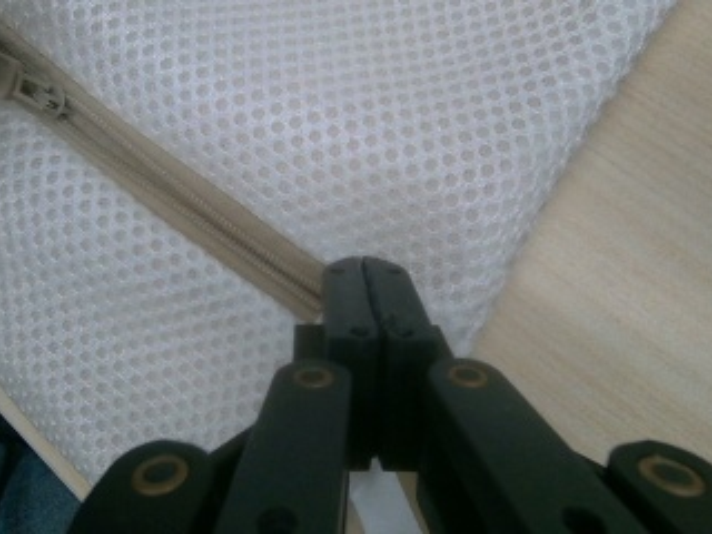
Q: If I'm looking through this camera, how far away is the spot at pixel 61,403? Tell me briefly.
A: From the lens, the spot at pixel 61,403 is about 4 inches away.
Q: Can you tell how far the spot at pixel 350,188 is from the camera? Tell me briefly.
A: The distance from the camera to the spot at pixel 350,188 is 4 inches.
Q: Would you say the spot at pixel 446,441 sits under 4 inches away from the camera?
A: yes
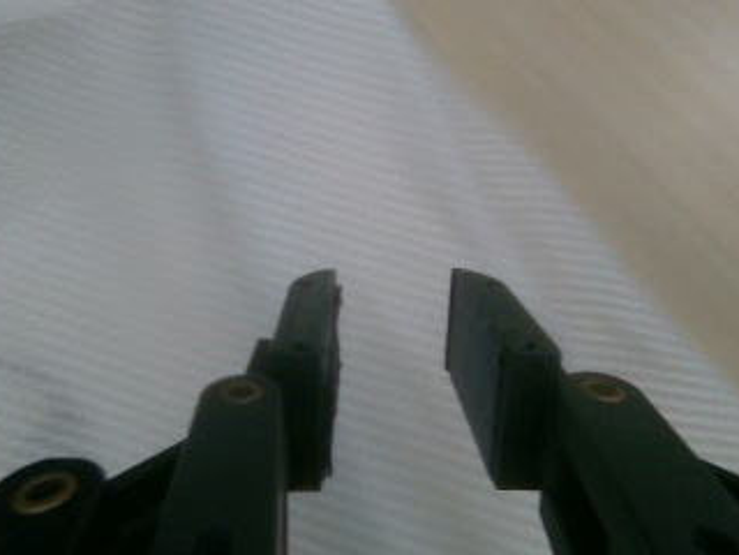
Q: If I'm looking through this camera, how far away is the spot at pixel 735,447? Tell me briefly.
A: From the lens, the spot at pixel 735,447 is about 6 inches away.
Q: Can you tell how far the spot at pixel 24,352 is from the camera? Tell me briefly.
A: The distance from the camera to the spot at pixel 24,352 is 6 inches.
Q: Would you say the spot at pixel 375,197 sits under 8 inches away from the camera?
A: yes
